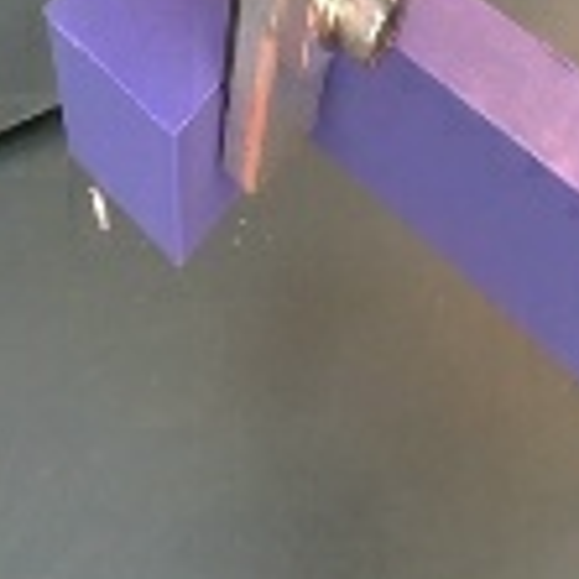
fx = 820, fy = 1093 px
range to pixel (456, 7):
148 mm.
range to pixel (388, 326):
283 mm.
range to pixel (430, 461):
265 mm.
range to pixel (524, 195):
143 mm.
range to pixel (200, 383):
285 mm.
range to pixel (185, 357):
289 mm.
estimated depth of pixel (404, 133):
153 mm.
